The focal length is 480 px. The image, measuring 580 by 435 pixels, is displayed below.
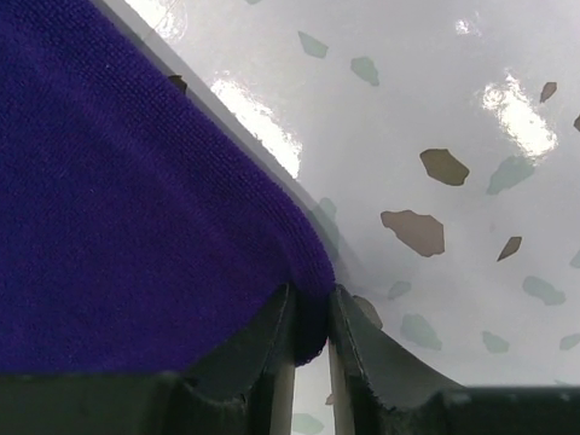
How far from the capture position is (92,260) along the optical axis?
0.514 feet

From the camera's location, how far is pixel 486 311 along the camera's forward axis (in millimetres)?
143

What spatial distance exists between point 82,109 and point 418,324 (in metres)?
0.12

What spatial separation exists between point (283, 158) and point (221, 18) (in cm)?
3.9

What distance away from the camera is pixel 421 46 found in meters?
0.12

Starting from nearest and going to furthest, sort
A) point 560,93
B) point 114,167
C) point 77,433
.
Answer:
point 77,433 < point 560,93 < point 114,167

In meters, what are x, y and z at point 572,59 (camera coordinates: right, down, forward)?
(0.067, -0.037, 0.109)

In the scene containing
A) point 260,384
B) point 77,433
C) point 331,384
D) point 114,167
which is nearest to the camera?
point 77,433

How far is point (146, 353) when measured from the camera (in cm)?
17.1

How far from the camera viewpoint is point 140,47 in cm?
12.7

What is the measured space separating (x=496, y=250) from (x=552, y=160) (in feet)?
0.10

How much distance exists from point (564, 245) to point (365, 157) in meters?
0.06

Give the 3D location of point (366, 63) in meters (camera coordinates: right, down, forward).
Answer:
(0.019, -0.038, 0.119)

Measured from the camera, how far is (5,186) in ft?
0.49

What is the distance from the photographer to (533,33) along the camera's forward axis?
0.357 feet

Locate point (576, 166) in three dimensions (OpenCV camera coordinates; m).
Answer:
(0.075, -0.013, 0.119)

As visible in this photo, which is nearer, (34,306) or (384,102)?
(384,102)

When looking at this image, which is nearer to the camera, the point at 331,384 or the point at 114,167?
the point at 114,167

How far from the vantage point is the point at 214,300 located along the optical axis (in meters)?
0.15

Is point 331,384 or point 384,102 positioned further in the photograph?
point 331,384

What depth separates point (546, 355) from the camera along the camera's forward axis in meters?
0.15

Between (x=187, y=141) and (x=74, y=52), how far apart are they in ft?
0.12

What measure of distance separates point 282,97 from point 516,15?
59 mm
